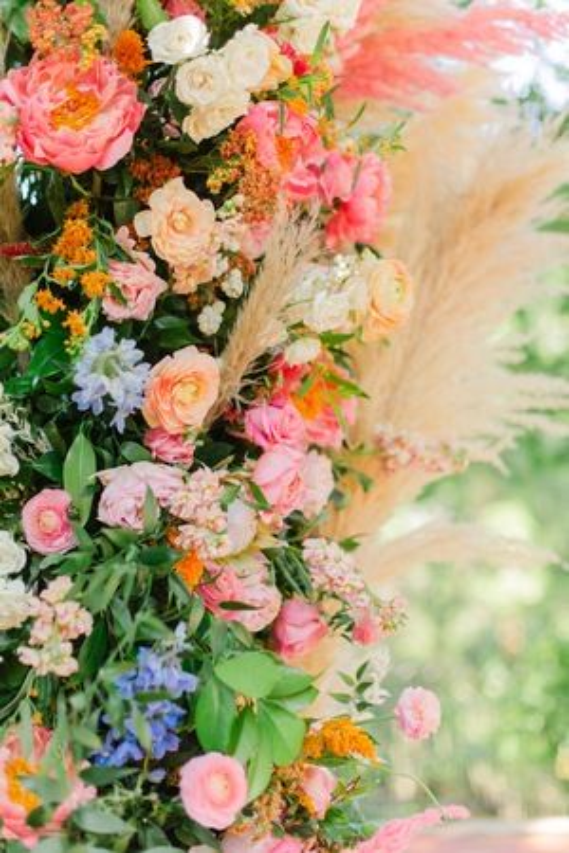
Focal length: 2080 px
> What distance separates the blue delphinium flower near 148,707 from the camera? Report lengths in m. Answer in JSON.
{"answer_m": 1.45}
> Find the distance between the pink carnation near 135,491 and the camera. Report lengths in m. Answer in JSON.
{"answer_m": 1.56}
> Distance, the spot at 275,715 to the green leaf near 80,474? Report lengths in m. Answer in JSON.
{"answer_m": 0.23}
